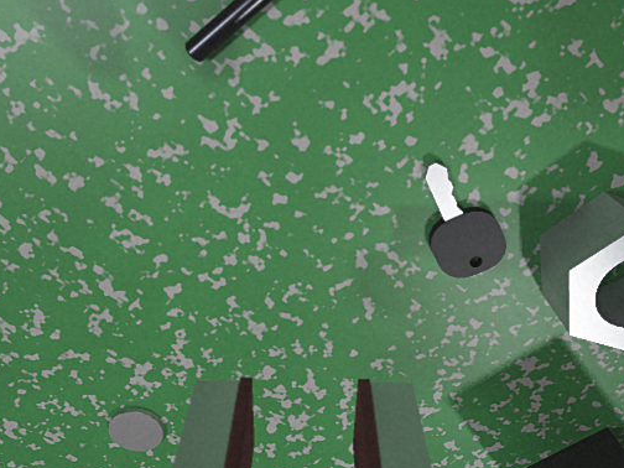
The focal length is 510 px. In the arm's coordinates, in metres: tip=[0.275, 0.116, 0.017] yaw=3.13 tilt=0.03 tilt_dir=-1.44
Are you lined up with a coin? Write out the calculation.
Coin: pixel (136, 429)
Where the gripper would land: (309, 231)
Error right in the picture ≈ -0.061 m
Error up in the picture ≈ -0.082 m
Picture right, in the arm's axes = (cos(yaw), sin(yaw)) = (cos(3.13), sin(3.13)) = (-1.000, 0.012)
Picture up, in the arm's axes = (-sin(yaw), cos(yaw)) = (-0.012, -1.000)
Move = error right * picture right + error up * picture up = -0.061 * (-1.000, 0.012) + (-0.082) * (-0.012, -1.000) = (0.062, 0.081) m
Goal = tip + move = (0.275, 0.116) + (0.062, 0.081) = (0.337, 0.197) m
Length of the move = sqrt(0.062^2 + 0.081^2) = 0.102 m
Lined up (within 0.02 m)? 0.102 >= 0.02, so no
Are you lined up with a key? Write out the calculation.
Key: pixel (462, 230)
Where the gripper would land: (309, 231)
Error right in the picture ≈ 0.046 m
Error up in the picture ≈ 0.004 m
Picture right, in the arm's axes = (cos(yaw), sin(yaw)) = (cos(3.13), sin(3.13)) = (-1.000, 0.012)
Picture up, in the arm's axes = (-sin(yaw), cos(yaw)) = (-0.012, -1.000)
Move = error right * picture right + error up * picture up = 0.046 * (-1.000, 0.012) + 0.004 * (-0.012, -1.000) = (-0.046, -0.003) m
Goal = tip + move = (0.275, 0.116) + (-0.046, -0.003) = (0.229, 0.113) m
Length of the move = sqrt((-0.046)^2 + (-0.003)^2) = 0.046 m
Lined up (within 0.02 m)? 0.046 >= 0.02, so no
